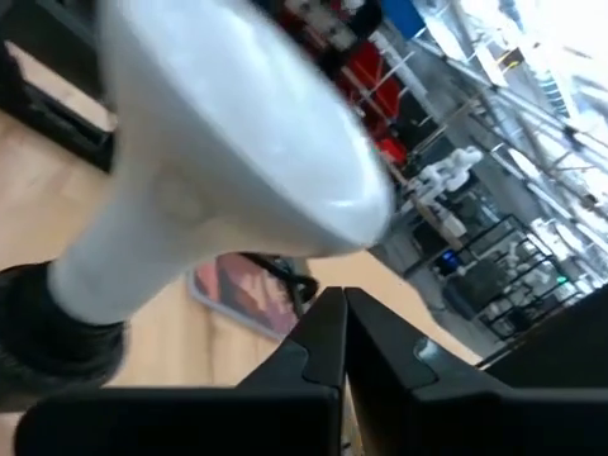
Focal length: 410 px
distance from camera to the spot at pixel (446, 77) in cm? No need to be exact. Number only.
466

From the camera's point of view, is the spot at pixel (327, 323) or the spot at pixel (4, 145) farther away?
spot at pixel (4, 145)

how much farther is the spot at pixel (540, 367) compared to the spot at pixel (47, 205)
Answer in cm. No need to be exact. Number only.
68

